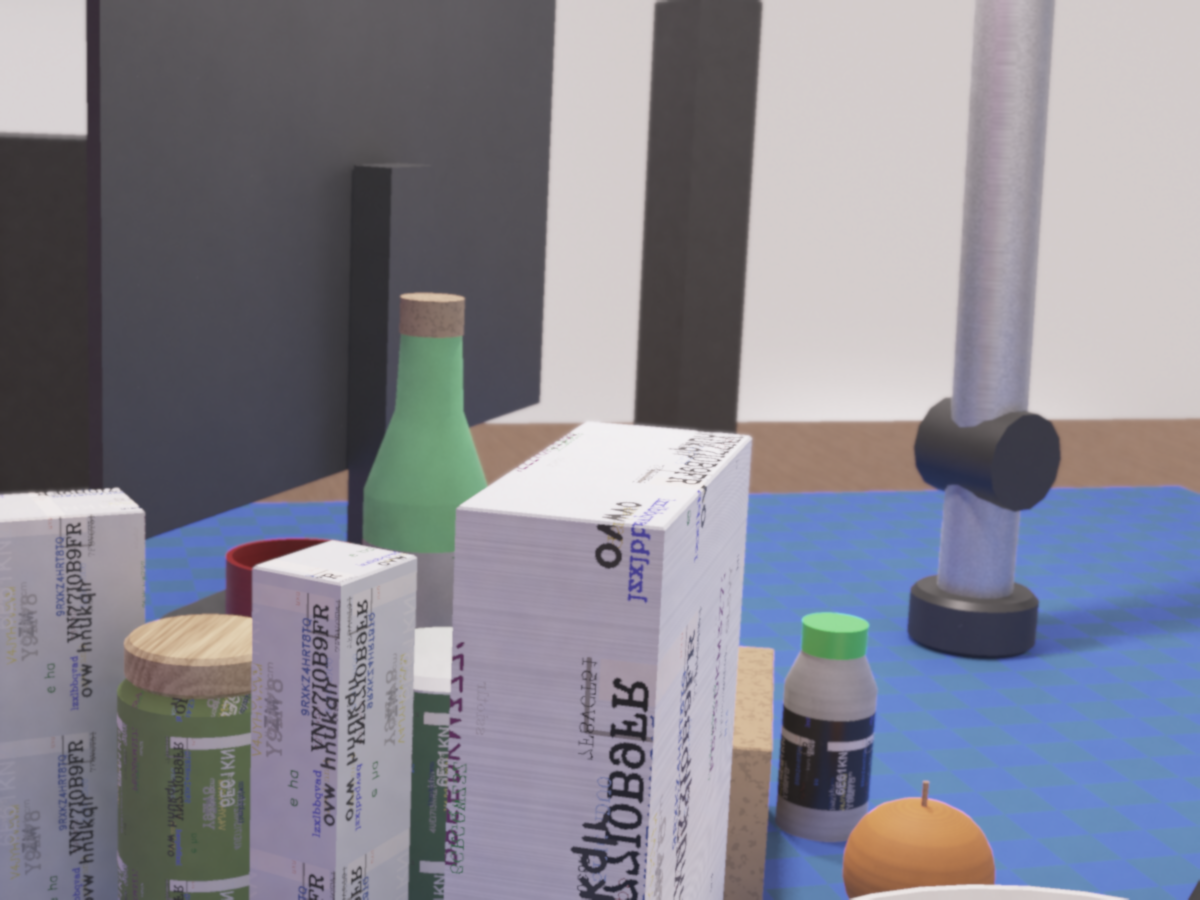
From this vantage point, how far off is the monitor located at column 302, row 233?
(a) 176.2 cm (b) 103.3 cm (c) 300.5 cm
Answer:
(b)
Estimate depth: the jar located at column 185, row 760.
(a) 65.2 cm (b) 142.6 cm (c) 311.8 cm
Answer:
(a)
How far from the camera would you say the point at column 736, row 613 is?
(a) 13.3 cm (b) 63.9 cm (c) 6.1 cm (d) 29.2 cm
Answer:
(b)
